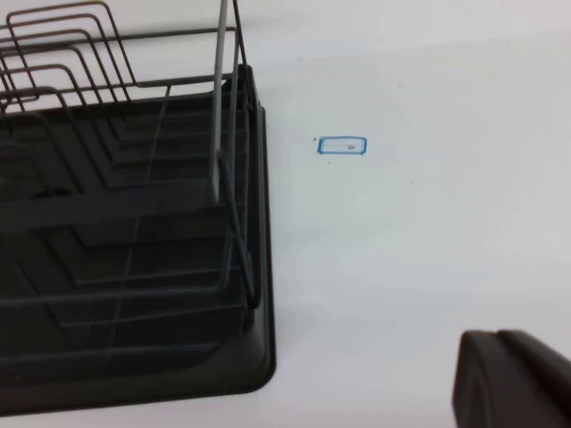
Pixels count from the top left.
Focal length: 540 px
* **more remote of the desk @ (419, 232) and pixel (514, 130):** Pixel (514, 130).
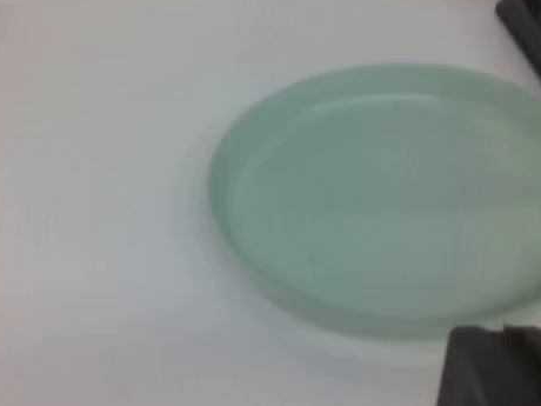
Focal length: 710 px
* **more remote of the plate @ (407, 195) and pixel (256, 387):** The plate @ (407, 195).
